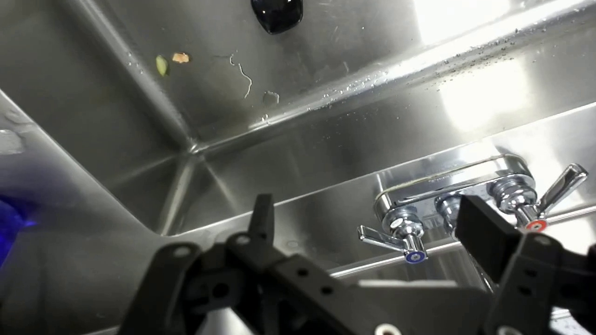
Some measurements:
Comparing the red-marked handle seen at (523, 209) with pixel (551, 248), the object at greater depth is the red-marked handle seen at (523, 209).
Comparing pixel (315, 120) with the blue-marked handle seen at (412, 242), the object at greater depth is pixel (315, 120).
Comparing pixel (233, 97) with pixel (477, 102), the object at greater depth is pixel (233, 97).
